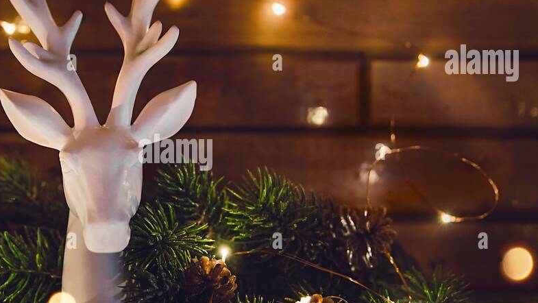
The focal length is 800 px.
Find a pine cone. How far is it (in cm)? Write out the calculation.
Position in the image: (365, 236)
Edge pixels: (364, 207), (367, 268)
Apparent size = √((367 - 364)² + (268 - 207)²) = 61 px
Actual size ≈ 4.2 cm
Distance from the camera = focal length · actual size / apparent size = 800 · 4.2 / 61 = 55.1 cm
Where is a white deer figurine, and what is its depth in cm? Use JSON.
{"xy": [92, 140], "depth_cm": 45.5}
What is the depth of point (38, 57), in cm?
46.5
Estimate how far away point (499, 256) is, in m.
0.666
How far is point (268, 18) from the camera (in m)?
0.649
